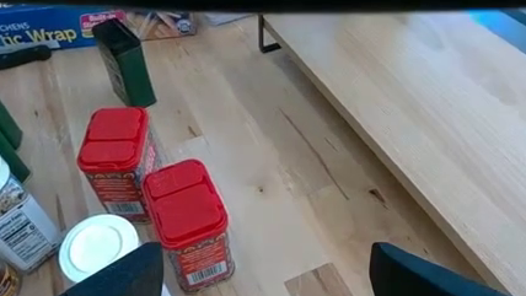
Lateral shift needed to align the end effector with the red-lidded jar seen at [187, 208]?
Left 4.0 cm.
The lid seen at [102, 238], left or right of the fingertips, and how much?
Left 8.3 cm.
How far ahead of the fingertips, along the gripper's axis, is the lid seen at [102, 238]?
10.4 cm.
How far to go forward till I'm level with the red-lidded jar seen at [187, 208]?
14.7 cm.
